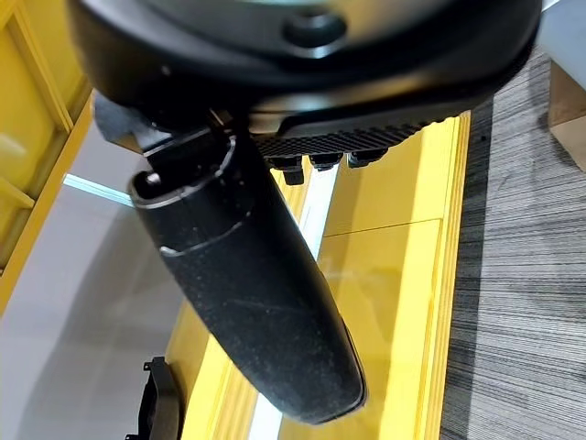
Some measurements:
real distance the surface at (557, 370) to the surface at (210, 193) = 28.1 in
real distance the surface at (548, 341) to the surface at (405, 185) = 16.8 in
real distance the surface at (514, 288) to the surface at (505, 129) = 16.2 in
the surface at (557, 370) camera range = 19.4 in
viewer distance to the surface at (583, 196) = 21.3 in
